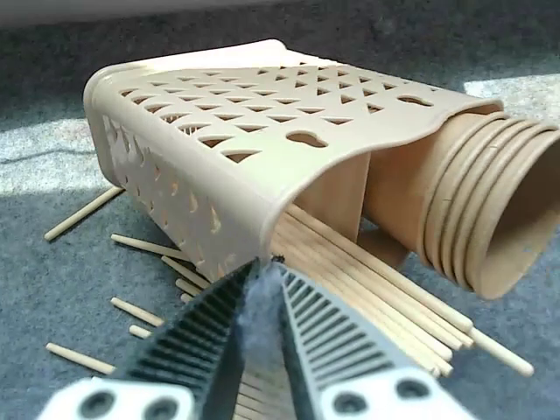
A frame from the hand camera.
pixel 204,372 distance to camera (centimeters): 8.7
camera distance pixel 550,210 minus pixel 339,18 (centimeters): -17.6
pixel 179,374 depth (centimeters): 8.6
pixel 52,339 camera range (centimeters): 26.8
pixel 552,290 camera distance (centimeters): 28.2
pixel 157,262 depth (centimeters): 28.8
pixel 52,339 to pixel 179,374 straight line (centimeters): 23.1
